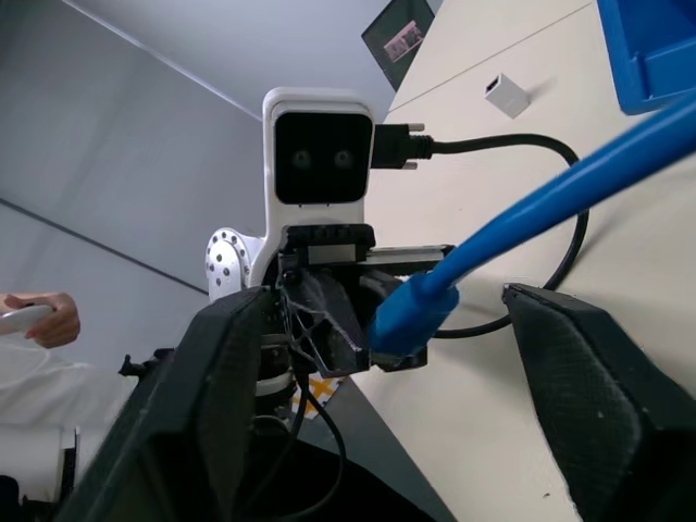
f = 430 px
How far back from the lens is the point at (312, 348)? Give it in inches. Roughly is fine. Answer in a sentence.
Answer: The camera is separated from the point at (312, 348) by 6 in.
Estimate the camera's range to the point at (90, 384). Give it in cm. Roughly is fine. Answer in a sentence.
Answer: The point at (90, 384) has a depth from the camera of 85 cm.
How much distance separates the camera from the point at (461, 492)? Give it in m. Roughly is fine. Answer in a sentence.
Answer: From the lens, the point at (461, 492) is about 0.24 m away.
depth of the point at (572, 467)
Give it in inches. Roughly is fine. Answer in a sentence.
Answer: The distance between the lens and the point at (572, 467) is 3 in.
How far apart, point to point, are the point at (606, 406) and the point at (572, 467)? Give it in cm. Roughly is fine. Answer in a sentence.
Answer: From the point at (606, 406) to the point at (572, 467) it is 2 cm.
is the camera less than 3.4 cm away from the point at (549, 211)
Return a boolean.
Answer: False
